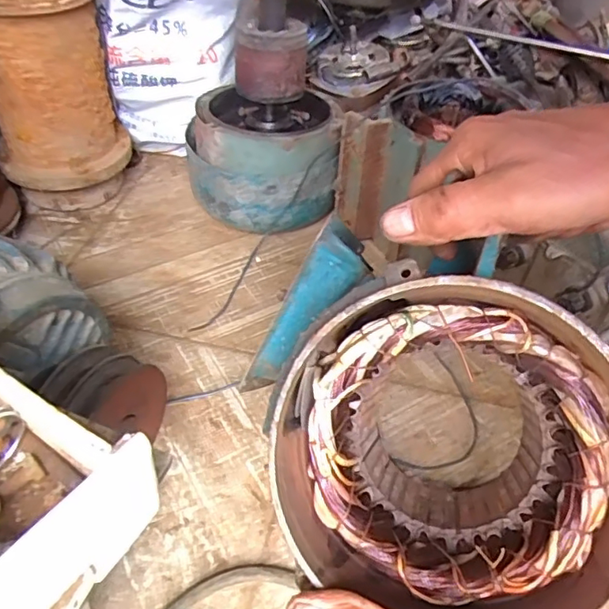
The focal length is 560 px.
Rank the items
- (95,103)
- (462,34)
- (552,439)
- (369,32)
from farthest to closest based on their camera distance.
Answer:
(369,32) → (462,34) → (95,103) → (552,439)

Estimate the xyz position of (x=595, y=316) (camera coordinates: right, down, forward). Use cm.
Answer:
(23.9, 1.0, 46.0)

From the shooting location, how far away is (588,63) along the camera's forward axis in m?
0.674

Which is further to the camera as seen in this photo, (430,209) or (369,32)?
(369,32)

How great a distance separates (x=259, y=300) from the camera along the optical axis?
61.1cm

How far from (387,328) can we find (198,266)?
0.404m

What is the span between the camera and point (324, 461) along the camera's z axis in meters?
0.285

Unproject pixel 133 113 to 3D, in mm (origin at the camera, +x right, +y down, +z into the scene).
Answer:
(-230, -257, 756)

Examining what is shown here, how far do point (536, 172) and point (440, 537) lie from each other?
19.6cm

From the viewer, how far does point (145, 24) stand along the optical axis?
65.1 centimetres

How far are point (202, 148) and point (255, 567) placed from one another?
0.442m

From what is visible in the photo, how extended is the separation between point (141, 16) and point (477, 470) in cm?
59.7

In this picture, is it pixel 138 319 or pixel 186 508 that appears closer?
pixel 186 508

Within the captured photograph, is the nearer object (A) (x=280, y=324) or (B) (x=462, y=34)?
(A) (x=280, y=324)

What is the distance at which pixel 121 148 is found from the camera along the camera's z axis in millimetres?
710

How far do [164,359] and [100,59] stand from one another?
0.356m

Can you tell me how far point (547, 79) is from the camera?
0.696 m

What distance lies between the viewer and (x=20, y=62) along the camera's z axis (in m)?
0.577

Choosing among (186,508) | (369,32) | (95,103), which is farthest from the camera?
(369,32)

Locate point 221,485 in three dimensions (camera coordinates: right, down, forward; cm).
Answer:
(-6.7, 14.6, 45.5)

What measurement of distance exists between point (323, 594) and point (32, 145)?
23.39 inches

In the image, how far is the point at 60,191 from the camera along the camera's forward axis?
2.196ft

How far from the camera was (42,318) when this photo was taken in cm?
36.8
